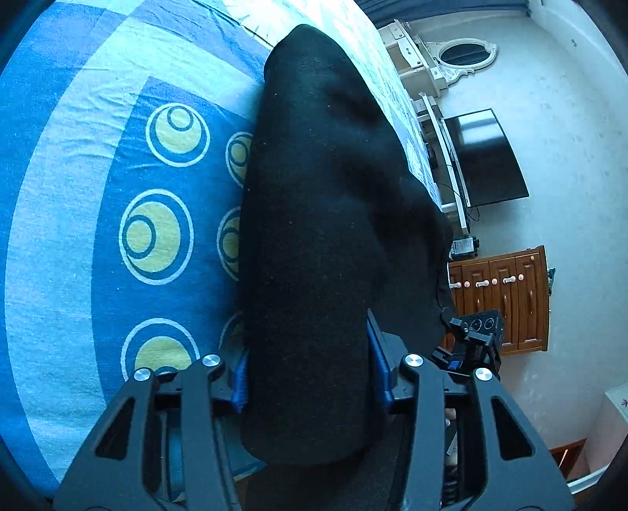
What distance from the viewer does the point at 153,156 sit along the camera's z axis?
0.077 m

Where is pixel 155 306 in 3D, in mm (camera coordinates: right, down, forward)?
(-58, 19, 73)

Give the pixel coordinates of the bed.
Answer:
[59,220]

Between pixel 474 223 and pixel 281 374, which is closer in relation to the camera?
pixel 281 374

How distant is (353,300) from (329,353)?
0.079 feet

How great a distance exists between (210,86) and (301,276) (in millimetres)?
114

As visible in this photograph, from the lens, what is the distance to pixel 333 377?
80 mm

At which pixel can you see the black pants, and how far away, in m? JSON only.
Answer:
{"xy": [322, 236], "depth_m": 0.094}

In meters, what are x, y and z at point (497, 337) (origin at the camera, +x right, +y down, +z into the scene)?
(0.247, 0.111, 0.240)

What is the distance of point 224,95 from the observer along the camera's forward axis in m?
0.109

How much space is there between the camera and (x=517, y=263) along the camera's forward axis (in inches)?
42.09

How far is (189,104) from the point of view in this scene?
0.299 ft

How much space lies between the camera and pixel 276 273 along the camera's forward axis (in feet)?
0.285

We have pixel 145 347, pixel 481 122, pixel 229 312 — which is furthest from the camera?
pixel 481 122

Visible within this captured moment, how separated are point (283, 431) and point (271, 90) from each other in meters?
0.159

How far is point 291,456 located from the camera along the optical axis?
0.066 m

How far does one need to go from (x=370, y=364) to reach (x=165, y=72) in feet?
0.551

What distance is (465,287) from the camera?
127.6 cm

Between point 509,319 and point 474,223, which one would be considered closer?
point 509,319
